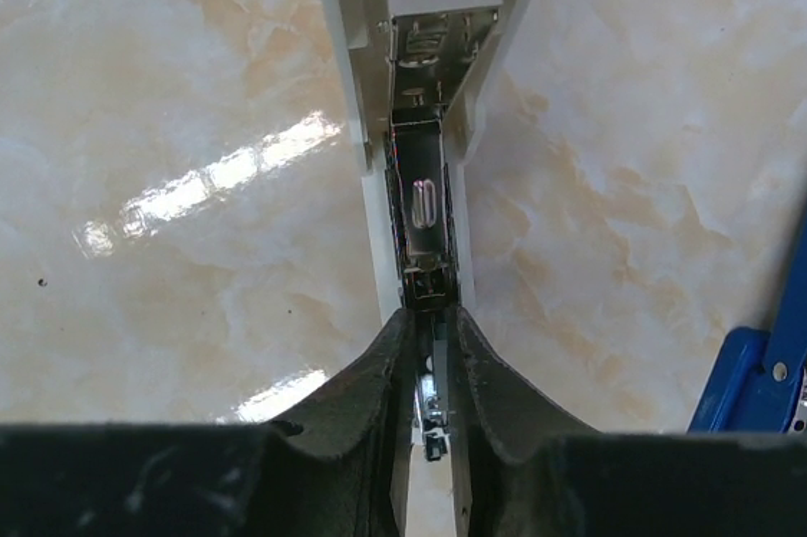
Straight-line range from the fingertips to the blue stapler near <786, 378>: 11.7 centimetres.
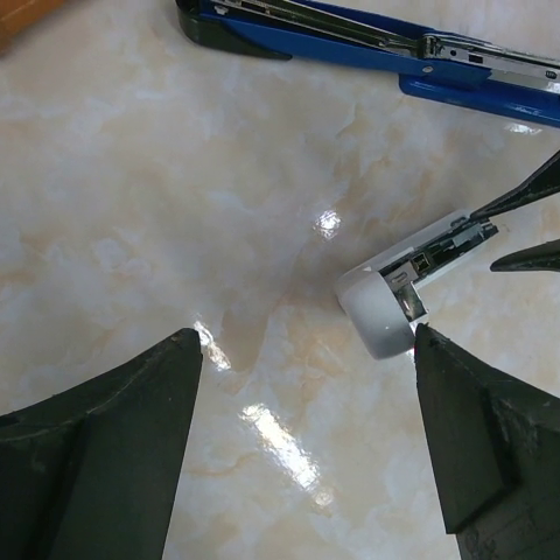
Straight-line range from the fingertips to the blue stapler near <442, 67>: 20.5 centimetres.
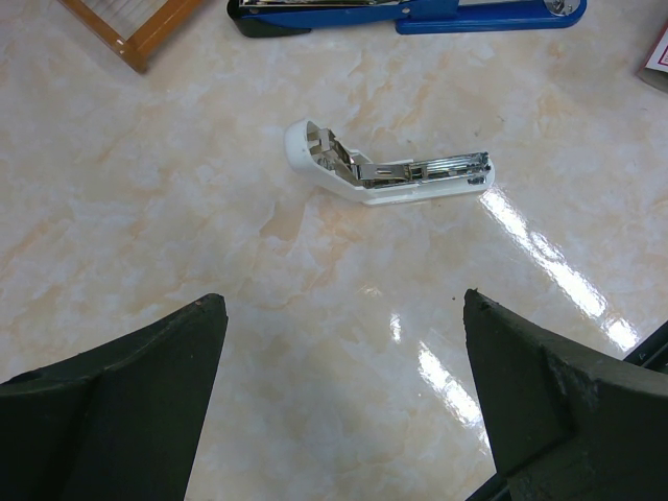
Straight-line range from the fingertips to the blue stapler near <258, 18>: 28.3 centimetres.
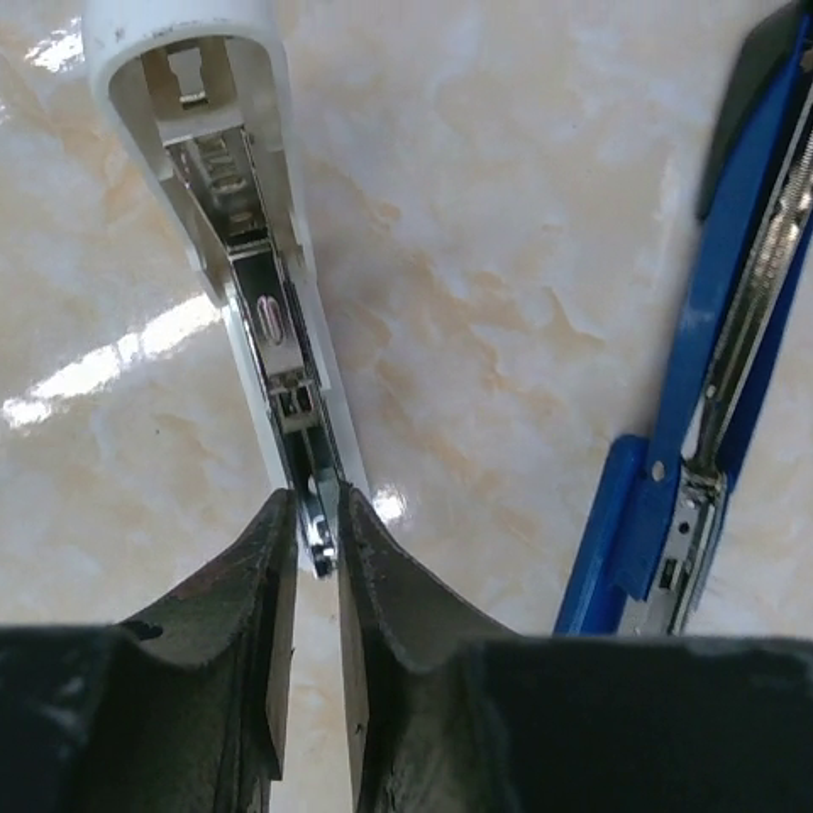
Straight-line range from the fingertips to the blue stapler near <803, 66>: 17.9 centimetres.
